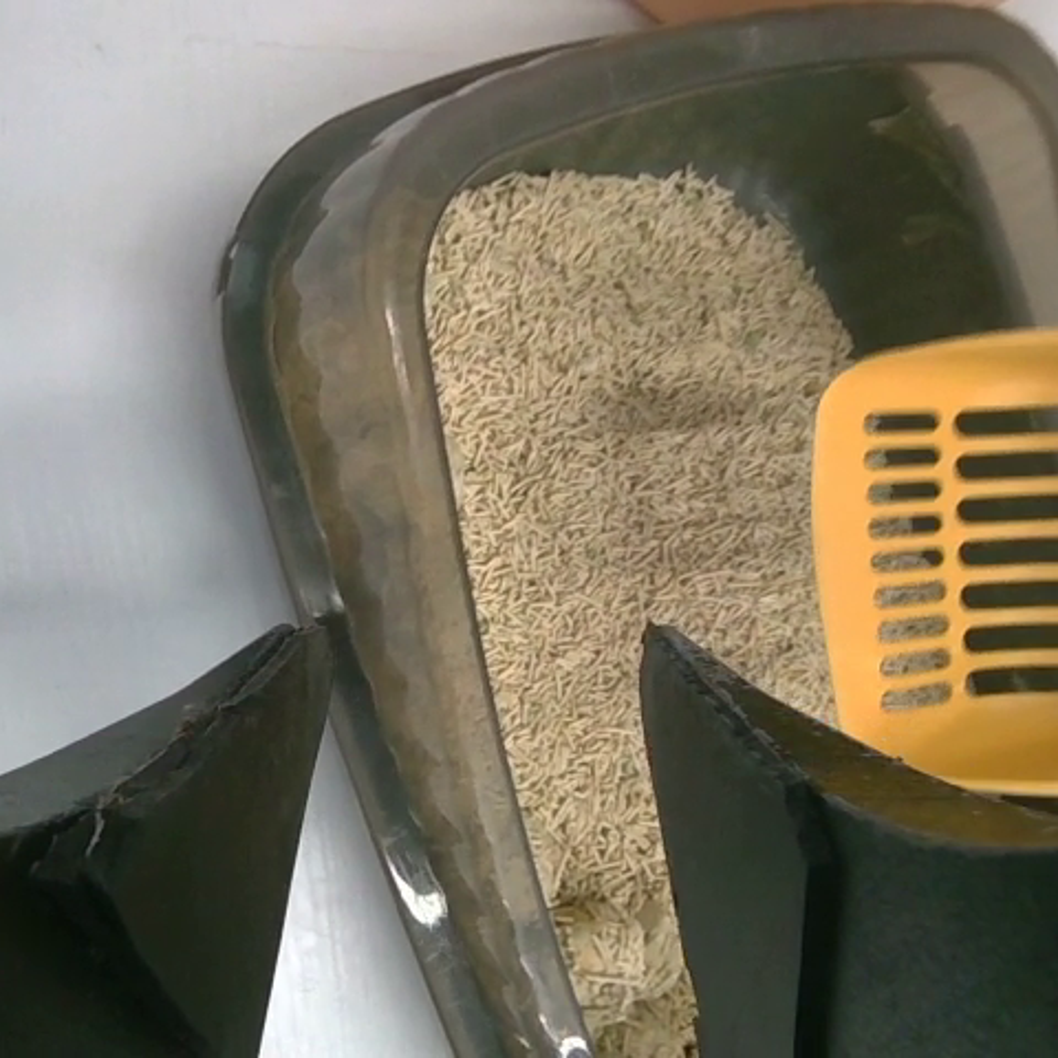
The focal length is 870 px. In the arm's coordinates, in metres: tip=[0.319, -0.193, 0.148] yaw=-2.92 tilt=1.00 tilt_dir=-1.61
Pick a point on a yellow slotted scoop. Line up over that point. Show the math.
Yellow slotted scoop: at (997, 472)
Going straight down, the gripper lands at: (407, 632)
Gap right in the image ~ 0.139 m
Gap up in the image ~ 0.038 m
Image right, in the arm's axes = (cos(yaw), sin(yaw)) = (cos(-2.92), sin(-2.92)) = (-0.976, -0.220)
Image up, in the arm's axes = (-sin(yaw), cos(yaw)) = (0.220, -0.976)
Move = gap right * image right + gap up * image up = 0.139 * (-0.976, -0.220) + 0.038 * (0.220, -0.976) = (-0.127, -0.068) m
Goal = tip + move = (0.319, -0.193) + (-0.127, -0.068) = (0.192, -0.261) m
Length of the move = sqrt((-0.127)**2 + (-0.068)**2) = 0.144 m
Lined up already (within 0.02 m)? 0.144 >= 0.02, so no
